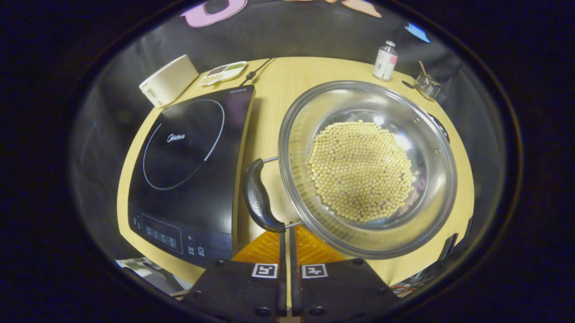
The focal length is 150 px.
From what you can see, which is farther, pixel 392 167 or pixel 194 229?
pixel 392 167

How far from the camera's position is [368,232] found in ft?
0.49

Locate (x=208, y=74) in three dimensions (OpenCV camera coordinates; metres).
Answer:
(-0.284, -0.367, 0.356)

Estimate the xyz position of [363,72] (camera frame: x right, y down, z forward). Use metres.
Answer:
(0.247, -0.345, 0.328)

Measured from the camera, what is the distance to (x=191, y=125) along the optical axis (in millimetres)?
192

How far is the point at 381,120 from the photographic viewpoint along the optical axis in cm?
21.4

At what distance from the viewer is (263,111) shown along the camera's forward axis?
0.27 meters

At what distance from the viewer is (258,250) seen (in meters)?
0.09

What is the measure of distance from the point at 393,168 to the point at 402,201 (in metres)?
0.06

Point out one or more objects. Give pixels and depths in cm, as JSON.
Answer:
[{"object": "black induction cooktop", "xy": [184, 148], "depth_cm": 17.4}, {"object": "steel pot", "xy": [296, 134], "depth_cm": 18.0}]

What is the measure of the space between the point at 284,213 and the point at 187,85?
57.3cm

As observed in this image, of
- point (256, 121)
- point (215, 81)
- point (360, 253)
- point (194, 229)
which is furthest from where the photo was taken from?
point (215, 81)

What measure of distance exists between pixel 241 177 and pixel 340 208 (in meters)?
0.15

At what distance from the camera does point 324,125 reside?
222 millimetres

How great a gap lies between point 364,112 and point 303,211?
22.1cm

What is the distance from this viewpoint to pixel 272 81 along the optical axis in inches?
12.34

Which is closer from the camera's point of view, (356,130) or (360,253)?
(360,253)

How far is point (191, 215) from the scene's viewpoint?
138mm
